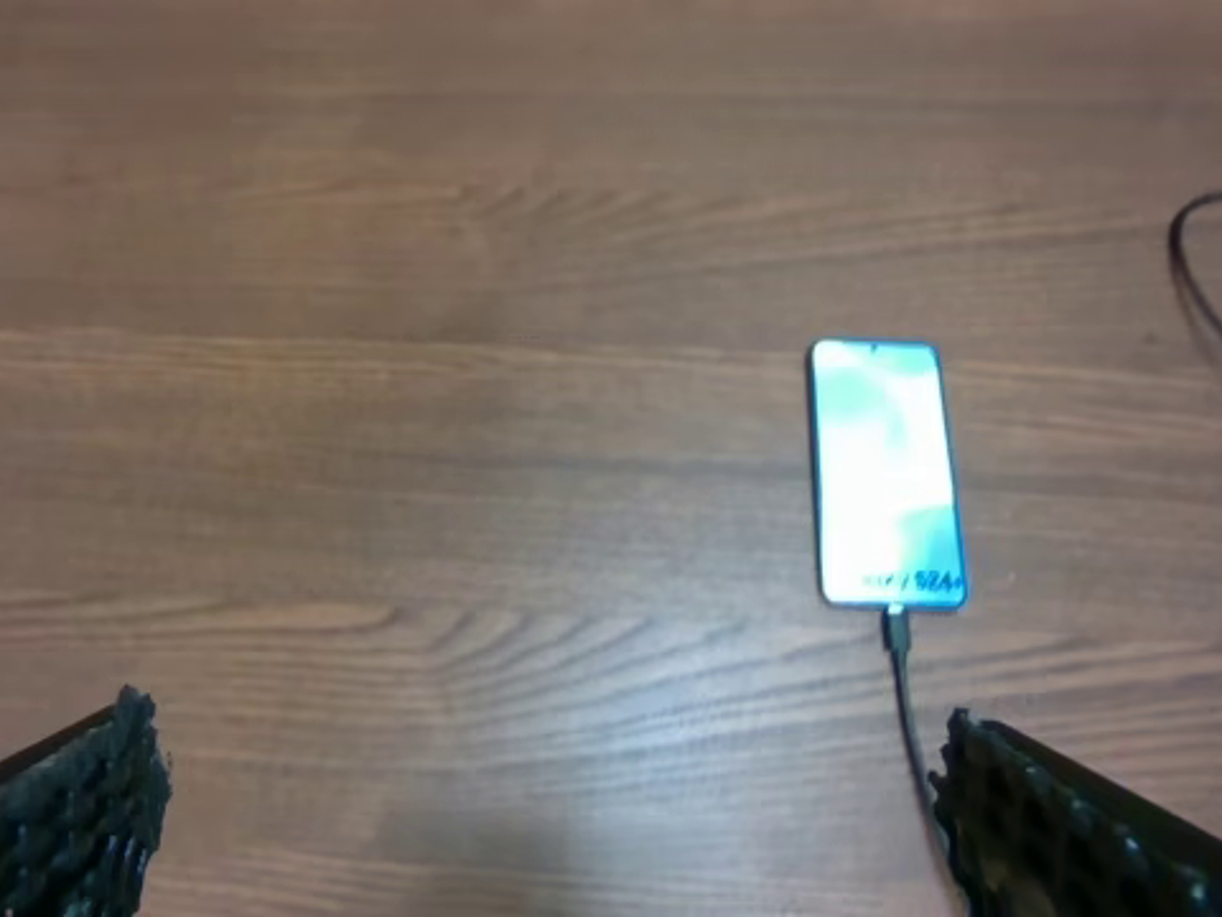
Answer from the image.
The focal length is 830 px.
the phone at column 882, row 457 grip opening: 8 centimetres
